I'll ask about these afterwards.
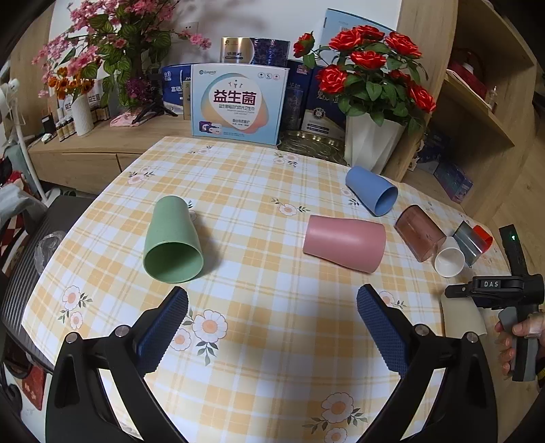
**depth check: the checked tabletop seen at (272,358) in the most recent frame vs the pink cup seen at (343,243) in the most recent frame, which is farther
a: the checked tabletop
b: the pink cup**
b

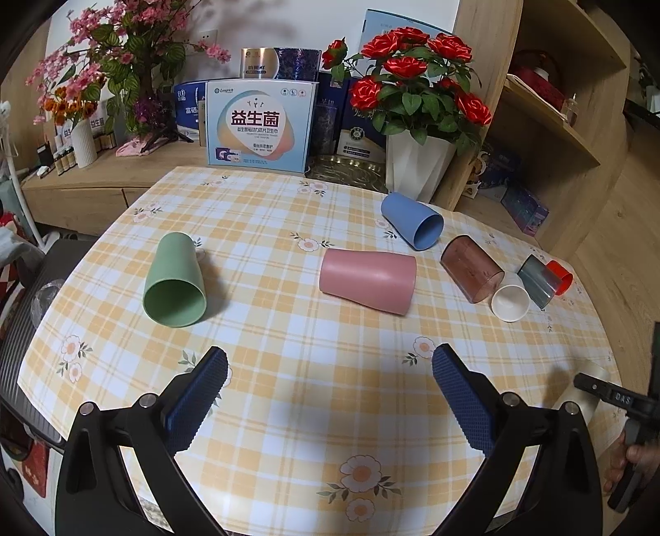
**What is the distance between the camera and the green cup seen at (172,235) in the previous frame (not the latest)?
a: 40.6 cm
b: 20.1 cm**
b

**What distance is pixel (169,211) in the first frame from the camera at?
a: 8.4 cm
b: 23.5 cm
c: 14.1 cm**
b

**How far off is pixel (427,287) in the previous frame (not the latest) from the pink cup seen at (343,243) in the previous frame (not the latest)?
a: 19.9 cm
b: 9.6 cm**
a

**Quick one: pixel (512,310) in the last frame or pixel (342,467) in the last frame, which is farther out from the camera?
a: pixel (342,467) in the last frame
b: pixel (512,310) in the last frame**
b

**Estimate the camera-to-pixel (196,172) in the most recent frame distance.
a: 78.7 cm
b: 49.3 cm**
b

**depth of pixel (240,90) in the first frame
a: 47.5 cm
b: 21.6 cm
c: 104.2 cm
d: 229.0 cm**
a

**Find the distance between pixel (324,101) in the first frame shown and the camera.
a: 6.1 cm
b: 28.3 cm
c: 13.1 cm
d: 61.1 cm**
d

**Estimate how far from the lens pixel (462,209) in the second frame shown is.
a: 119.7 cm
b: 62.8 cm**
b

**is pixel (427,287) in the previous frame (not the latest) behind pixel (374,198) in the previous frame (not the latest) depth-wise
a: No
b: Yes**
a

